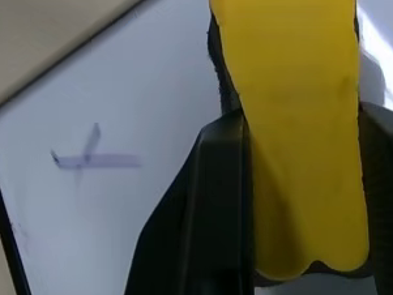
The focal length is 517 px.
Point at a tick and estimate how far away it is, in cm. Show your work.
Position in the image: (92, 155)
Endpoints: (94, 124), (96, 169)
Size in the image = sqrt((96 - 94)**2 + (169 - 124)**2) = 45 px
Real size ~ 1.4 cm
Depth = focal length * real size / size in the image = 517 * 1.4 / 45 = 16.1 cm
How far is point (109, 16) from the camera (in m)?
0.178
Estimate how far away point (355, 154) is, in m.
0.092
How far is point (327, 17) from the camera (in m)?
0.098
